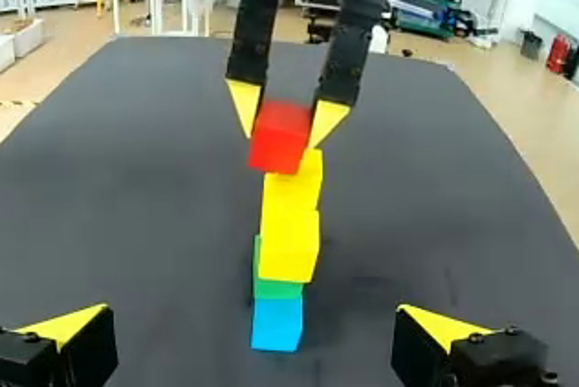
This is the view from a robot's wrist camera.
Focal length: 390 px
the red cube @ x=283, y=123 depth from viewpoint (inches): 8.9
the yellow cube @ x=290, y=233 span across (inches): 1.2
d(the small solid green cube @ x=262, y=288, the yellow cube @ x=290, y=233) (inches): 2.0
depth reading for the yellow cube @ x=290, y=233 (inches): 8.0
